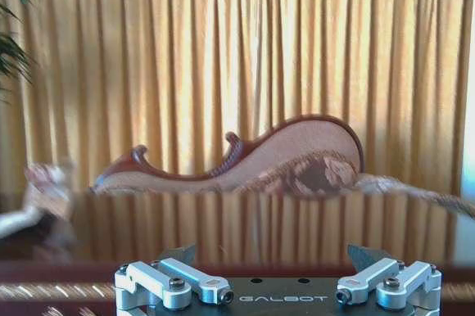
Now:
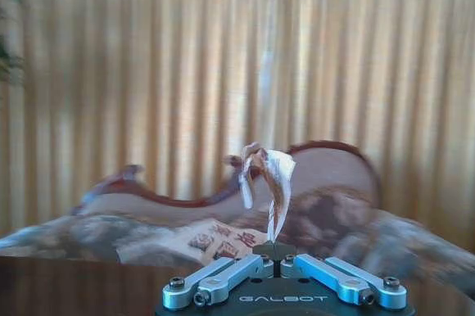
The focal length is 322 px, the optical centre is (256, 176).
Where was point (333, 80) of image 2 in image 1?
[317, 61]
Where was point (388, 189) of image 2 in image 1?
[372, 159]
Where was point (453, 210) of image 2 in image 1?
[432, 175]
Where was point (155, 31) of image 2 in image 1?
[150, 24]
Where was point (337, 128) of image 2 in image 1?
[323, 105]
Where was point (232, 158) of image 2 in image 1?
[230, 135]
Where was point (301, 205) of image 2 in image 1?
[293, 170]
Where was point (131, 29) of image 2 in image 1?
[128, 22]
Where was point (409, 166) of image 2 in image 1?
[390, 136]
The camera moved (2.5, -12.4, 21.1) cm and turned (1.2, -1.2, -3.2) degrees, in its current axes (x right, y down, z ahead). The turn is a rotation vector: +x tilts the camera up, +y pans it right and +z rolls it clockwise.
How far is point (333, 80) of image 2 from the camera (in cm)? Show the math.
In image 1: (317, 61)
Lens distortion: small
With the camera's turn undone = (317, 61) rotated by (-1.2, 1.2, 3.2) degrees = (330, 72)
Parallax in y = 72 − 80 = -8 px, too small to triangulate
Depth ≈ 226.8 cm
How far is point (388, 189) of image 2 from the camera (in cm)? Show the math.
In image 1: (372, 159)
Lens distortion: small
With the camera's turn undone = (372, 159) rotated by (-1.2, 1.2, 3.2) degrees = (380, 172)
Parallax in y = 172 − 189 = -17 px
Pixels from centre = 172 − 176 = -4 px
Depth = (focal length × move down − pixels from centre × move ahead) / parallax = (322 × (-12.4) − (-4) × 21.1) / (-17) = (-3992.8 − (-84.4)) / (-17) = -3908.4 / (-17) = 229.9 cm
